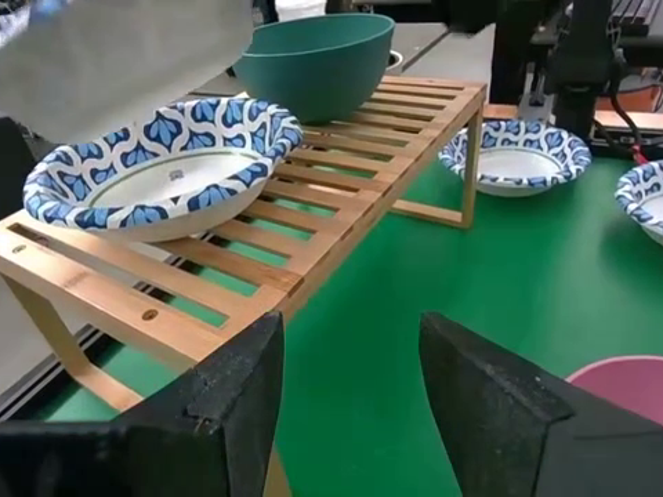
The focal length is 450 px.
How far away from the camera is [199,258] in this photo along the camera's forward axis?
25.9 cm

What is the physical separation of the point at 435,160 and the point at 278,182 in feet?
1.346

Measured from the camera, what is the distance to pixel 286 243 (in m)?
0.262

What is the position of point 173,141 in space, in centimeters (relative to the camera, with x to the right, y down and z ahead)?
(-12.9, -8.7, 36.0)

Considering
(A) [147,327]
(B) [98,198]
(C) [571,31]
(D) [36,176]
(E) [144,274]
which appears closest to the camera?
(A) [147,327]

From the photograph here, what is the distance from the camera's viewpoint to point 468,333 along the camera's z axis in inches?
3.67

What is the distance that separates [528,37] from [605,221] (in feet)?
2.001

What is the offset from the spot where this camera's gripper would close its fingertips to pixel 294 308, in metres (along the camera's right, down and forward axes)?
(-0.025, 0.012, 0.130)

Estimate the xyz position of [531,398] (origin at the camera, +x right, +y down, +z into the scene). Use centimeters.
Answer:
(2.9, 2.2, 6.5)

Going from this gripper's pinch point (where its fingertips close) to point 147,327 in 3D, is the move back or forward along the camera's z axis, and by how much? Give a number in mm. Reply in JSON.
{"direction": "forward", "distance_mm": 106}

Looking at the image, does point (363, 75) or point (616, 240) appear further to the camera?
point (616, 240)

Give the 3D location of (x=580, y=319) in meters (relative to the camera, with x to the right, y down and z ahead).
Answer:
(0.225, 0.065, 0.412)

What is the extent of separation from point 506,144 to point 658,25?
0.532 m

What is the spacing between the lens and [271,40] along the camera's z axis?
438mm

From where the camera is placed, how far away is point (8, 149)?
203.3cm

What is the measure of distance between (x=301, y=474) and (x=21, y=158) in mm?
2407

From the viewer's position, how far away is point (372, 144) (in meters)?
0.358

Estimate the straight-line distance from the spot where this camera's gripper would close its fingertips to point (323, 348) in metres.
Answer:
0.315

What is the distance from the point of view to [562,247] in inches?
19.39

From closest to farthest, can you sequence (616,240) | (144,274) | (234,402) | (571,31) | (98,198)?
1. (234,402)
2. (144,274)
3. (98,198)
4. (616,240)
5. (571,31)

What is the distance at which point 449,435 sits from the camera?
8.9 centimetres

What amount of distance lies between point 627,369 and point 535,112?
559 millimetres

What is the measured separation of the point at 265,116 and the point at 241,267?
5.31 inches

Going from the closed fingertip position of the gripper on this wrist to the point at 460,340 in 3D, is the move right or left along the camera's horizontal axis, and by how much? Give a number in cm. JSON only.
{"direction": "right", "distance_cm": 2.0}

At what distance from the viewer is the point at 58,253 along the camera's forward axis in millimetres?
276

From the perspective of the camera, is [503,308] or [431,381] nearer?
[431,381]

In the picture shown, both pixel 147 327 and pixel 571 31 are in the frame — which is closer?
pixel 147 327
